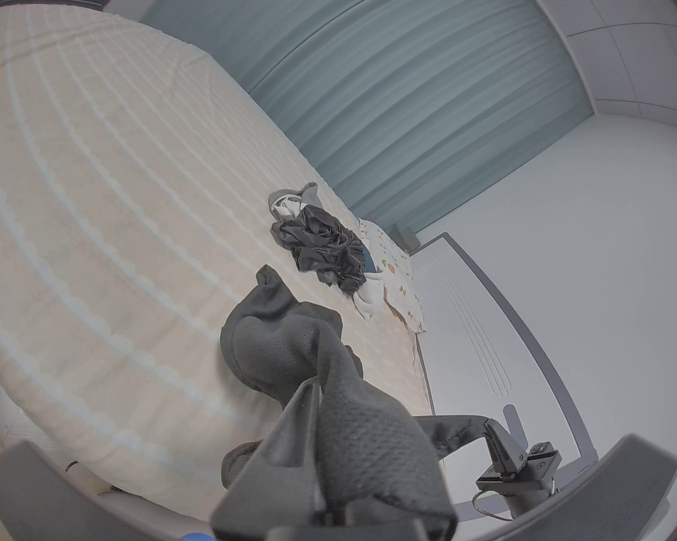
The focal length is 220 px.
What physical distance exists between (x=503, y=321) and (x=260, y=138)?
1223 millimetres

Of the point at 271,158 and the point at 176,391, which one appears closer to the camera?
the point at 176,391

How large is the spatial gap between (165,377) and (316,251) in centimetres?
43.2

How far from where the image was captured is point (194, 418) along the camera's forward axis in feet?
0.569

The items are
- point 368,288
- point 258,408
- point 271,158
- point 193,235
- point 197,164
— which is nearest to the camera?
point 258,408

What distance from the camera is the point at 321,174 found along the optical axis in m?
1.594

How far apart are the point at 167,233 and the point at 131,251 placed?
66 mm

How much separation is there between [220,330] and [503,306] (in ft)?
3.253

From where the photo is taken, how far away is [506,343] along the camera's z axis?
2.179 ft

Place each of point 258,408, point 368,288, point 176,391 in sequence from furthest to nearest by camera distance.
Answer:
point 368,288 > point 258,408 > point 176,391

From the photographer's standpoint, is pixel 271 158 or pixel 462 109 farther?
pixel 462 109

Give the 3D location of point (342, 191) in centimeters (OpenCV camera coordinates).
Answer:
(3.2, -62.5, 166.4)

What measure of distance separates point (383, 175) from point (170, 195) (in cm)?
155.5

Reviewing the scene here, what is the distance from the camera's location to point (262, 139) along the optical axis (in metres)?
0.789

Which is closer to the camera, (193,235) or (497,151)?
(193,235)

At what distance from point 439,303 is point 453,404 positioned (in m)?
0.503

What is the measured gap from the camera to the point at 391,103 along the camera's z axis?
129.5cm

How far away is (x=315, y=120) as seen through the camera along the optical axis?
139.0 centimetres

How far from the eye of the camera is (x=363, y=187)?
163.9 cm

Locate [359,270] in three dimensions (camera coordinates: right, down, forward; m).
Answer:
(0.062, 0.001, 0.633)

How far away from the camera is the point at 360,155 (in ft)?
4.950

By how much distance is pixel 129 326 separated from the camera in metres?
0.166

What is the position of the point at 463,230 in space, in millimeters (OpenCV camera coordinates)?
(856, -269, 1369)
